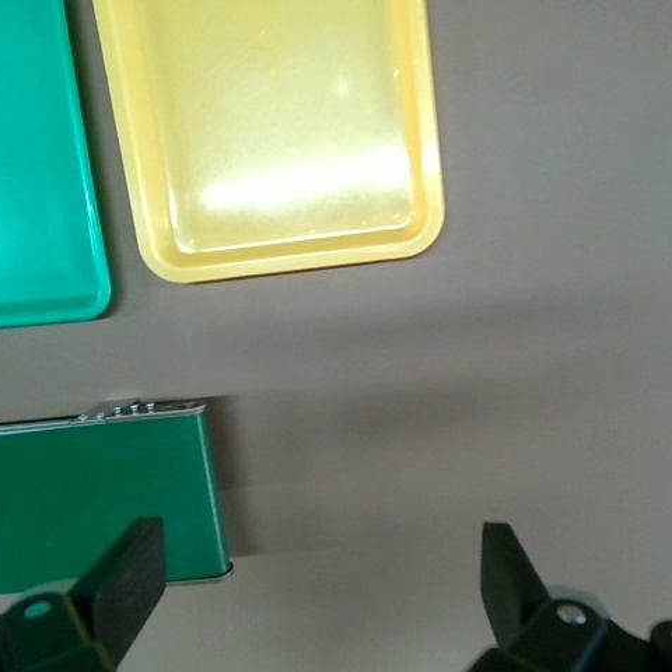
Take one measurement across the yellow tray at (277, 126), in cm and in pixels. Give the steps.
True size ≈ 26.4 cm
Edge pixels: (121, 143), (434, 113)
Apparent size = √((434 - 121)² + (143 - 113)²) = 314 px
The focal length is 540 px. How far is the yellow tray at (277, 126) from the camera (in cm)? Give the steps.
Depth = focal length × true size / apparent size = 540 × 26.4 / 314 = 45.4 cm
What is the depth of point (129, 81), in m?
0.45
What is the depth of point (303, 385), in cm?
51.3
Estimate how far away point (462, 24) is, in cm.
45.4
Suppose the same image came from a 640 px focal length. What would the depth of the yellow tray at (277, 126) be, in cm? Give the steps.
Depth = focal length × true size / apparent size = 640 × 26.4 / 314 = 53.8 cm
